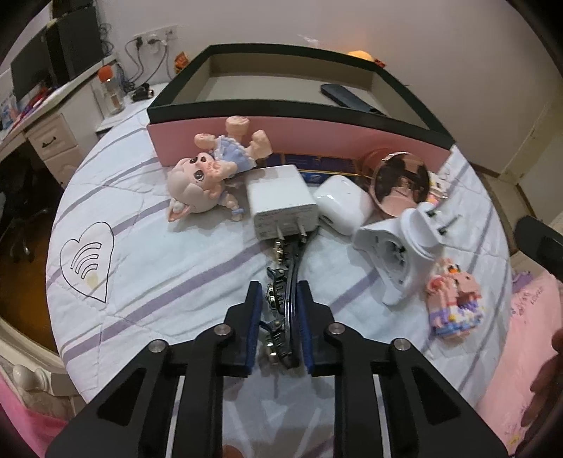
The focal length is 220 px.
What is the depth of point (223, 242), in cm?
13.8
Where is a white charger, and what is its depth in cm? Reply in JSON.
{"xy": [282, 205], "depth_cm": 13.0}
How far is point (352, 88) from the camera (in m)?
0.291
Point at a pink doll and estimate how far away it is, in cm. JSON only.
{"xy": [196, 186], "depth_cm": 12.8}
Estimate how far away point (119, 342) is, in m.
0.095
